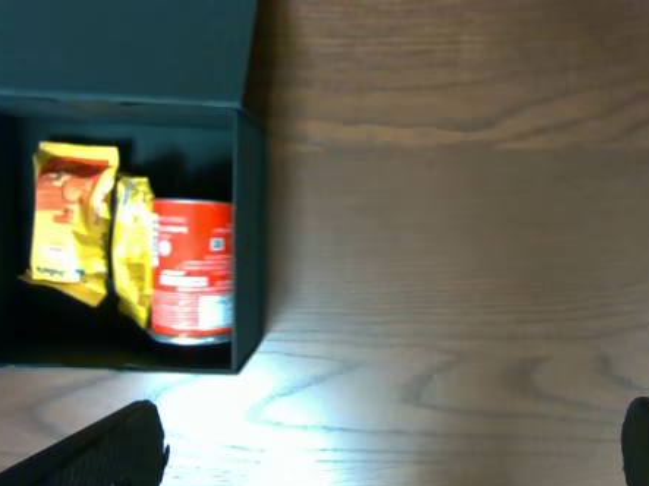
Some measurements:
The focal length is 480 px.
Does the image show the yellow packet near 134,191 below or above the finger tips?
above
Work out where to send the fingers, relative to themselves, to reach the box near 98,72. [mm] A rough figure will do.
184 left, 56 up, 249 forward
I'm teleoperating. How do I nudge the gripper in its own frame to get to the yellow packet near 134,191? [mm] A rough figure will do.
188 left, 26 down, 266 forward
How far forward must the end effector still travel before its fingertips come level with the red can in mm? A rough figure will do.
231
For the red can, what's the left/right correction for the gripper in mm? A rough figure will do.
136 left
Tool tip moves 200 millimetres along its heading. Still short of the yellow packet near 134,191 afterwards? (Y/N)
Y
